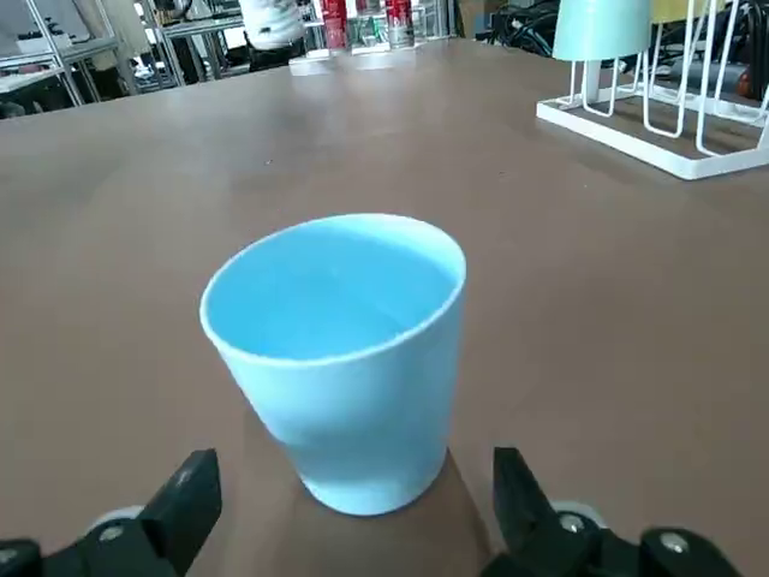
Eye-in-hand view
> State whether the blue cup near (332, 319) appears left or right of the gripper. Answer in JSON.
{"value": "left"}
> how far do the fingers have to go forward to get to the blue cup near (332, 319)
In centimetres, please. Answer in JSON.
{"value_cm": 2.6}
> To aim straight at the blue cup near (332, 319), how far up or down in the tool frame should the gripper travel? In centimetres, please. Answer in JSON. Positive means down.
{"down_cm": -4.1}
